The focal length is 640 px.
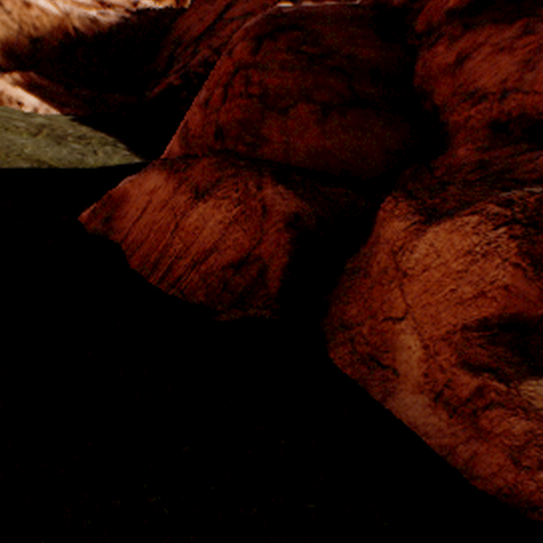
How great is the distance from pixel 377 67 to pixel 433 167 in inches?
122

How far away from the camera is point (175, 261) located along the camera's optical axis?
11757 mm

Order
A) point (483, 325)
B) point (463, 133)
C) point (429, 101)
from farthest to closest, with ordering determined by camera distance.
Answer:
point (429, 101)
point (463, 133)
point (483, 325)

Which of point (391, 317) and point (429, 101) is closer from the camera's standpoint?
point (391, 317)

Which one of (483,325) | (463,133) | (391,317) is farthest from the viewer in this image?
(463,133)

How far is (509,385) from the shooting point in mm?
6210

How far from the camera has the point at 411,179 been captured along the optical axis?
34.4ft

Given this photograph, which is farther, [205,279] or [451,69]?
[205,279]

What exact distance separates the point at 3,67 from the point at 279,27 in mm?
22064

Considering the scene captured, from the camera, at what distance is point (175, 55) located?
111ft

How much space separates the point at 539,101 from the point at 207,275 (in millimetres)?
5532

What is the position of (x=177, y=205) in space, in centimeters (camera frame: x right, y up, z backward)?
(-181, 122, -1190)

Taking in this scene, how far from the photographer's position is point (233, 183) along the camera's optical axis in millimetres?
11221

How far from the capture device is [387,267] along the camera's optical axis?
323 inches

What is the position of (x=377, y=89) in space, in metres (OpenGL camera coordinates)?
(1.80, 3.23, -12.13)

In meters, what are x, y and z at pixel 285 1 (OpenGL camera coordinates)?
(0.42, 12.88, -31.97)

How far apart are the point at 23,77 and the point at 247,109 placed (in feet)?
65.2

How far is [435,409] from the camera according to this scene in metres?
6.76

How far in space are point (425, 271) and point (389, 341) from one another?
0.98m

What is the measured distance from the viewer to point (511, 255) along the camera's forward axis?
6.61 metres

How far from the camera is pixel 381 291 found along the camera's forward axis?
825 centimetres

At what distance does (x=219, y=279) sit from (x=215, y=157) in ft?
7.59
